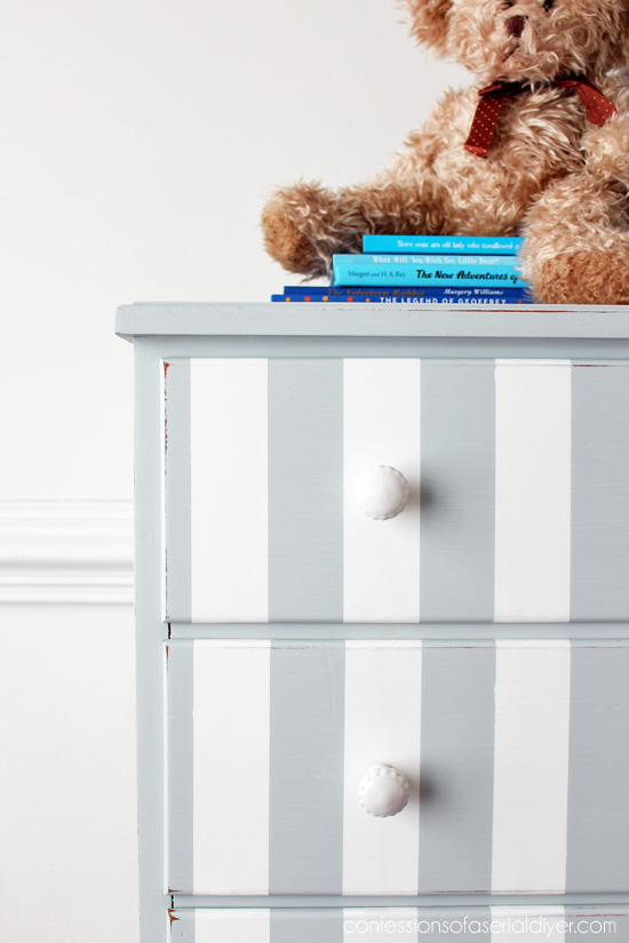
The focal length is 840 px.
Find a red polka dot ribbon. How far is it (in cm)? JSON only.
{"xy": [510, 89], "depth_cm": 67.7}
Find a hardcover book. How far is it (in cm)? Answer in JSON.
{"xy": [428, 270], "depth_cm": 60.1}
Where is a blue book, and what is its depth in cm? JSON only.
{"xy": [411, 300], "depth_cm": 59.2}
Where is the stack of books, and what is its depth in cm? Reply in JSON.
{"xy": [424, 272], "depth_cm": 60.2}
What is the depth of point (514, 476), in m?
0.519
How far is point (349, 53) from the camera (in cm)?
87.8
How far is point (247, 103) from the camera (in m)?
0.881
